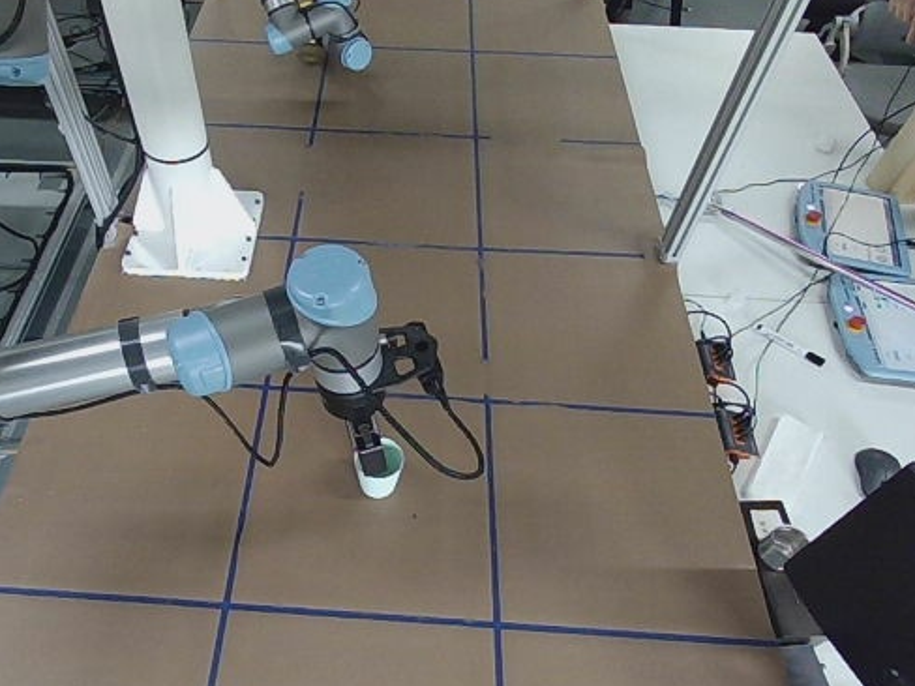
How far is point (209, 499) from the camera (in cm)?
112.4
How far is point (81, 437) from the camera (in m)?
1.191
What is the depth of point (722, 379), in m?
1.372
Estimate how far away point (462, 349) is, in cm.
130.5
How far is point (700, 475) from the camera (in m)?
1.151
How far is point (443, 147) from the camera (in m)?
1.686
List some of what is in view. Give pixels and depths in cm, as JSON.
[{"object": "white mounting column", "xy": [184, 218], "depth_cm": 136.0}, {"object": "steel tumbler cup", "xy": [779, 546], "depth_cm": 108.8}, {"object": "aluminium frame post", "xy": [743, 113], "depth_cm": 114.8}, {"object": "dark computer mouse", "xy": [872, 465], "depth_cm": 125.4}, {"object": "black laptop", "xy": [884, 580], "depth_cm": 82.5}]
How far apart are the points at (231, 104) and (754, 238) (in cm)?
132.7
